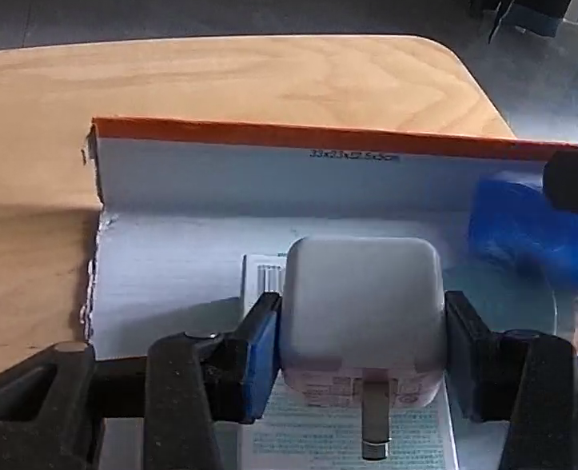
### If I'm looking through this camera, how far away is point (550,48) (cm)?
116.6 centimetres

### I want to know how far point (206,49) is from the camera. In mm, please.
341 millimetres

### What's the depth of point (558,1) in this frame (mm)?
1068 millimetres

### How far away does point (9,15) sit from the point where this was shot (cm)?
94.9 centimetres

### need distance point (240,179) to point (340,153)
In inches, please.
1.7 inches

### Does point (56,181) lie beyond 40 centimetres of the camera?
nope

